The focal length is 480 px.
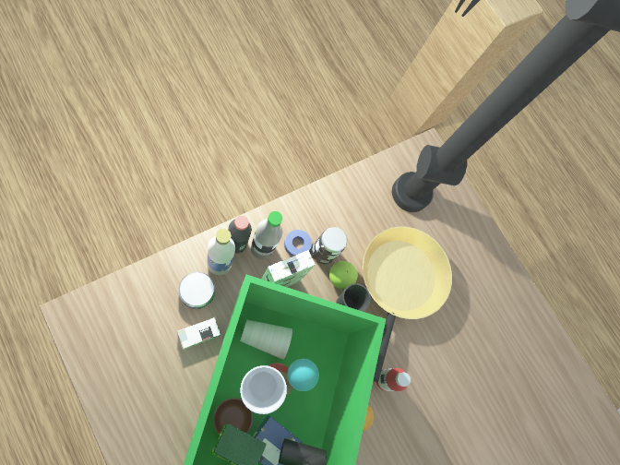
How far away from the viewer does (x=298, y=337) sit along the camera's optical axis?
1158mm

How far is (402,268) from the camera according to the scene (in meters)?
1.270

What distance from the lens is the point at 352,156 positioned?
2289 mm

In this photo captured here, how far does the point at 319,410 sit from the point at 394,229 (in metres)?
0.485

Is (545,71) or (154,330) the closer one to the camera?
(545,71)

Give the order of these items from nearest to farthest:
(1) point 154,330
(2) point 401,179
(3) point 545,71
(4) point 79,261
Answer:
(3) point 545,71, (1) point 154,330, (2) point 401,179, (4) point 79,261

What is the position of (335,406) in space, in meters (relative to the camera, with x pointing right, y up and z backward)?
(0.058, -0.395, -1.095)

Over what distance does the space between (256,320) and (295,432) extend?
0.875 ft

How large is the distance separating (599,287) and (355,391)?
1.881 meters

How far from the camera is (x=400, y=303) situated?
1.239 m

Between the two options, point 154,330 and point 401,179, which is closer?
point 154,330

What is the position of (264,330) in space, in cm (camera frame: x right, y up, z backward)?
(-10.3, -22.2, -108.1)

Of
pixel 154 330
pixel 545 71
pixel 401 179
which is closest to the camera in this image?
pixel 545 71

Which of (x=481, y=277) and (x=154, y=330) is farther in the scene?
(x=481, y=277)

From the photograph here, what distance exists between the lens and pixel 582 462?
47.96 inches

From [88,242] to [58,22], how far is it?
1076 millimetres

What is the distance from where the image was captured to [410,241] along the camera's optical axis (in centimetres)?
129.2

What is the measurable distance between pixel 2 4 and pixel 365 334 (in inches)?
89.19

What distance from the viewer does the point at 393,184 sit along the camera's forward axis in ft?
4.395

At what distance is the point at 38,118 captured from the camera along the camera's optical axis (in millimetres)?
2020

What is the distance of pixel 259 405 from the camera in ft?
3.113

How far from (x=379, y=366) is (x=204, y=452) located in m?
0.432

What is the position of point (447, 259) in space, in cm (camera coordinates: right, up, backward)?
(35.7, -7.1, -125.9)
